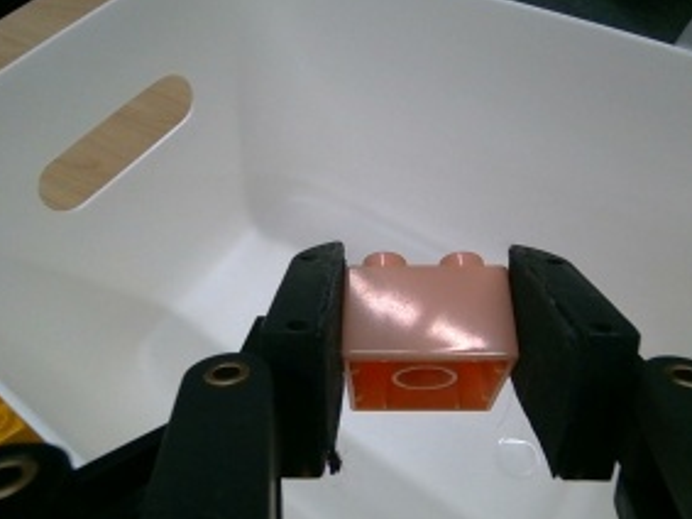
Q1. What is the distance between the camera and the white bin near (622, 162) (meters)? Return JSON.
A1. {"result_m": 0.19}

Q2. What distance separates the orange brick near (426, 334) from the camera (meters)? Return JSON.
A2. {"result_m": 0.09}

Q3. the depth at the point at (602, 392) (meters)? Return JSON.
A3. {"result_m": 0.07}

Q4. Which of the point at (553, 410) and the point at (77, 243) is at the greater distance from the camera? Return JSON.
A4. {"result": "point at (77, 243)"}

